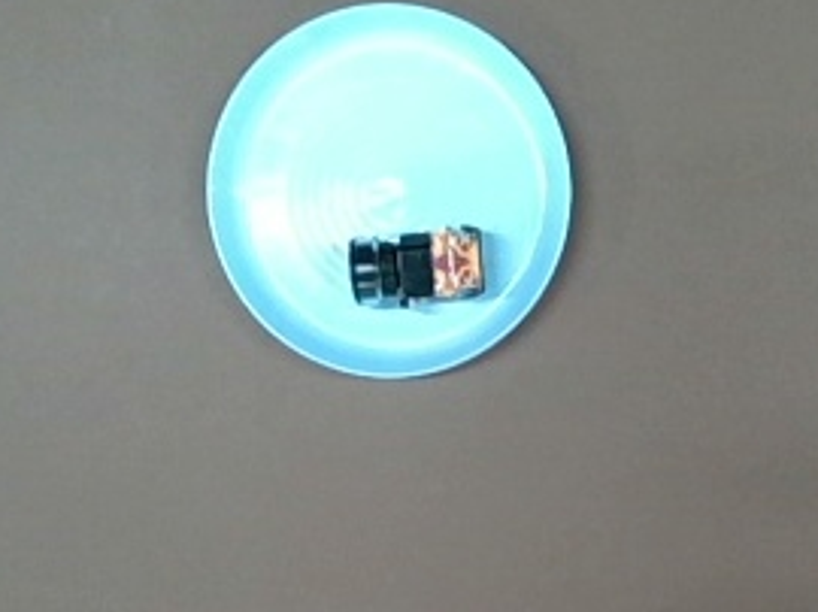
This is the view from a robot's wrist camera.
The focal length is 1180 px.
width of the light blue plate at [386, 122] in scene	0.18 meters
